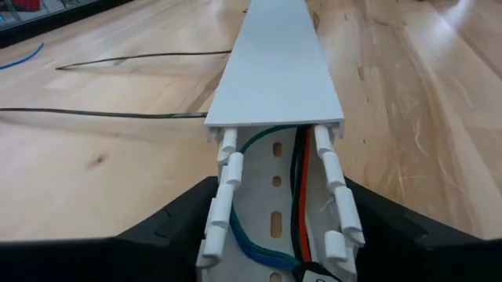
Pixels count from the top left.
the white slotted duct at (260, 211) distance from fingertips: 1.5 centimetres
